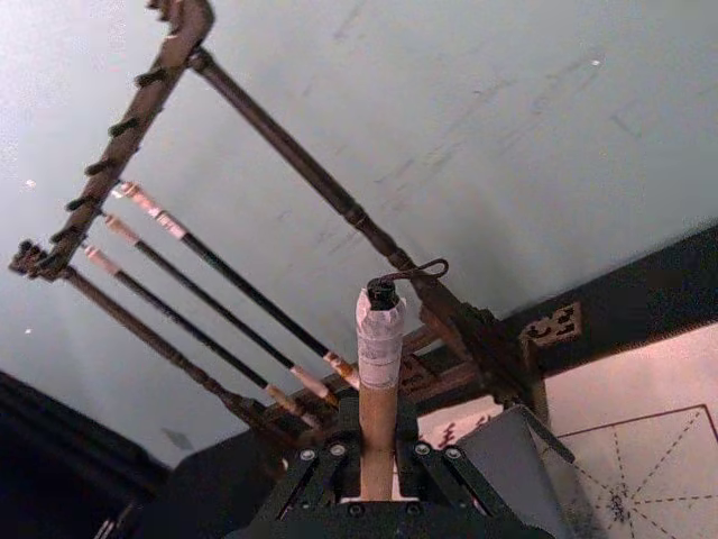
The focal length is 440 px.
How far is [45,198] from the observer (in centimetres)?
51.9

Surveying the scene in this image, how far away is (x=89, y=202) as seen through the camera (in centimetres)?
31.6

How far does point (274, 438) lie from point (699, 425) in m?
0.35

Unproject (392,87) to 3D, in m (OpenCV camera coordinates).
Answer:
(0.027, -0.137, 0.330)

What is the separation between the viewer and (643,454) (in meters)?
0.25

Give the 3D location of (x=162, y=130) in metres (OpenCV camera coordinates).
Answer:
(-0.183, -0.131, 0.415)

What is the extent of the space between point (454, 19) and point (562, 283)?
24.1 centimetres

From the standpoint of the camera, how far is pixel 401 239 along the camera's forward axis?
41.8cm

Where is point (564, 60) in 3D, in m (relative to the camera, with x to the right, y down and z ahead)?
(0.139, -0.140, 0.291)

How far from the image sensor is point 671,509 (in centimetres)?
22.6

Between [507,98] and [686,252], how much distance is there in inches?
7.01

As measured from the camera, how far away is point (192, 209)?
46.8cm

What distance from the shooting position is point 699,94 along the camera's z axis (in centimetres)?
28.4

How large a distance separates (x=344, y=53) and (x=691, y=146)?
0.829 feet

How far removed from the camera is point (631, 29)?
10.69 inches

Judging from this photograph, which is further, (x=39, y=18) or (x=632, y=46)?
(x=39, y=18)

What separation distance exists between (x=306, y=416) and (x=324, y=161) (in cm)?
22.9

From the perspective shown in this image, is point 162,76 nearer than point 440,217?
Yes

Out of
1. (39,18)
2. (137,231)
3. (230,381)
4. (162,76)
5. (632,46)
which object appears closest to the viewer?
(162,76)

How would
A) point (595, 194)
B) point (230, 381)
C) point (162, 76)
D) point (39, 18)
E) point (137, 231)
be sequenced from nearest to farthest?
point (162, 76) < point (595, 194) < point (39, 18) < point (137, 231) < point (230, 381)

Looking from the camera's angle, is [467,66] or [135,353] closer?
[467,66]

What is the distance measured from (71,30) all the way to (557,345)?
0.49 meters

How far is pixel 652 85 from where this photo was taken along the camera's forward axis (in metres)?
0.29
